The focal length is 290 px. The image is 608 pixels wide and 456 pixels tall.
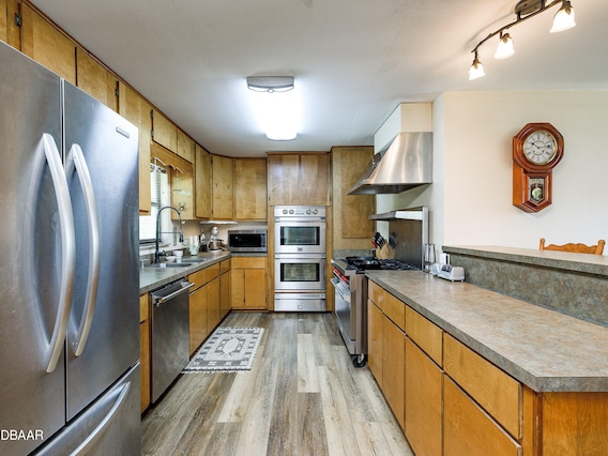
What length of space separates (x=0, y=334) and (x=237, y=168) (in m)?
4.14

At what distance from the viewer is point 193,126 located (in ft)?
10.6

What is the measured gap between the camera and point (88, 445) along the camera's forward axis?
0.99 meters

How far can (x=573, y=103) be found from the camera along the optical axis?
2412 mm

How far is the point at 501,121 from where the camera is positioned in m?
2.43

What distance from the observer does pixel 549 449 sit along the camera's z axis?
79cm

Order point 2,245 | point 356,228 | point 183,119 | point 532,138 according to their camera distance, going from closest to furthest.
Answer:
point 2,245, point 532,138, point 183,119, point 356,228

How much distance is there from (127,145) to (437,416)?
183cm

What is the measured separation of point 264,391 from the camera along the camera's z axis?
2.26 metres

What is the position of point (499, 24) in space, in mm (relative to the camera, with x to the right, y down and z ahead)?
(1067, -1115, 1601)

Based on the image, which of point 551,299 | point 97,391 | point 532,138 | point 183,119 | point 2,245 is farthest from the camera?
point 183,119

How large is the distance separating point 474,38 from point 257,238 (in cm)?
359

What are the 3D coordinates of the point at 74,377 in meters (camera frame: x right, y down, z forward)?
(-0.78, 0.50, 0.97)

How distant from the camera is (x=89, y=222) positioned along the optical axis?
946 mm

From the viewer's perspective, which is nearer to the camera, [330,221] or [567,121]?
[567,121]

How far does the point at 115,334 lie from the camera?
119cm

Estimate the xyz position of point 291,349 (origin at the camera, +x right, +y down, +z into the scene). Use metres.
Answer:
(-0.13, 1.28, 3.04)

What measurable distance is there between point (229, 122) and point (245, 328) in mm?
2495

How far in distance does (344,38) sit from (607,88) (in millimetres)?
2319

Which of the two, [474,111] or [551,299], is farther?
[474,111]

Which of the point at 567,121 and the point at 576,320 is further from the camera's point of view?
the point at 567,121

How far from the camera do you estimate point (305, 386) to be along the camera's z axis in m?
2.32

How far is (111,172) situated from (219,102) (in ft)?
5.55
